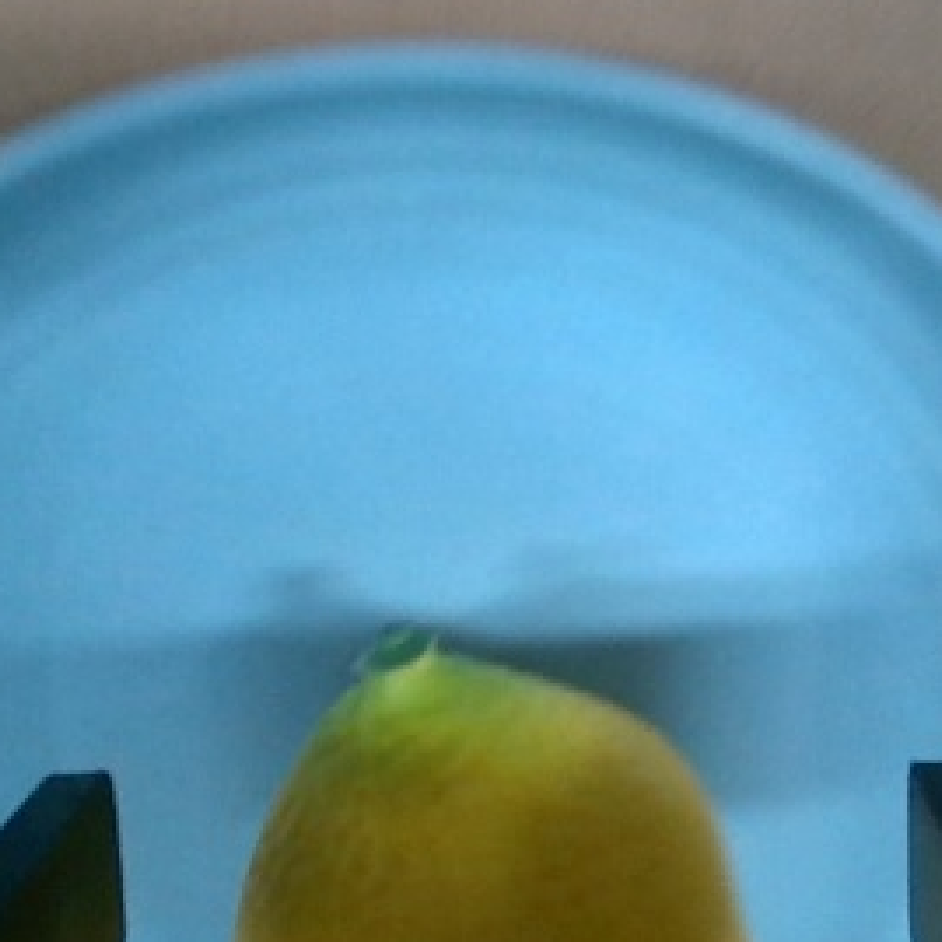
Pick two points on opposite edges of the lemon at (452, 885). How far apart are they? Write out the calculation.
True size ≈ 5.4 cm
Opposite edges: (246, 885), (730, 885)
Size in pixels = 730 − 246 = 484 px
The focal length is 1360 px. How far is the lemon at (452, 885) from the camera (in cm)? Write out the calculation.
Depth = focal length × true size / size in pixels = 1360 × 5.4 / 484 = 15.2 cm
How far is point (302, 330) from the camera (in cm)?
17.5
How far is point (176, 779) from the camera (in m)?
0.188
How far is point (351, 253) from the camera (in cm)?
17.2
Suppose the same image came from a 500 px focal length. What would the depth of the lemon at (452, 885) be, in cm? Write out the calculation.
Depth = focal length × true size / size in pixels = 500 × 5.4 / 484 = 5.6 cm
